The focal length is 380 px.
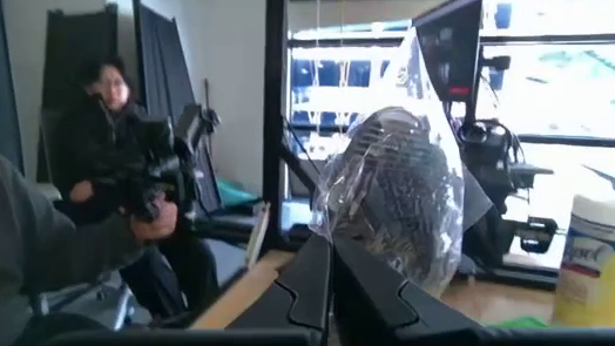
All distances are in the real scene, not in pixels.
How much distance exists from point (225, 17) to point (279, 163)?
10.180ft

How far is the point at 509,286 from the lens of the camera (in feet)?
2.348

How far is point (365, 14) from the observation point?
3.449m

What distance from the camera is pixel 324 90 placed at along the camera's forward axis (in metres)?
3.662

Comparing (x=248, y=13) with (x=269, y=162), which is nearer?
(x=269, y=162)

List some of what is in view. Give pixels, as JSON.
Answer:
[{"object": "clear wrapper", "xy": [397, 194]}]

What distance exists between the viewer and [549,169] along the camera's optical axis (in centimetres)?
113.8

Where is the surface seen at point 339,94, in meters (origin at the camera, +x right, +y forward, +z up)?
(0.301, 3.628, 0.740)

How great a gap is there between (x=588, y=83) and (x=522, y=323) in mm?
3417

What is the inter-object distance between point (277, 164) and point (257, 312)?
29.73 inches

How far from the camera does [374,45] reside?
3479mm

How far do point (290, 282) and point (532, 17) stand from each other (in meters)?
3.872

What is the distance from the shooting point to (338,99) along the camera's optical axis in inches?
143.24

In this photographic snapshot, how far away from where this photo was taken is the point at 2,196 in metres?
0.731

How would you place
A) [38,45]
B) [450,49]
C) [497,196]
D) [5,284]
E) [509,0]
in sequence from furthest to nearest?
[509,0] > [38,45] > [450,49] > [5,284] > [497,196]

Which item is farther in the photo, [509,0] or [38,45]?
[509,0]

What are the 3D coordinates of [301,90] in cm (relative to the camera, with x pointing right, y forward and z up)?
(-6.6, 373.1, 79.7)

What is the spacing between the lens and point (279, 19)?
0.747 meters
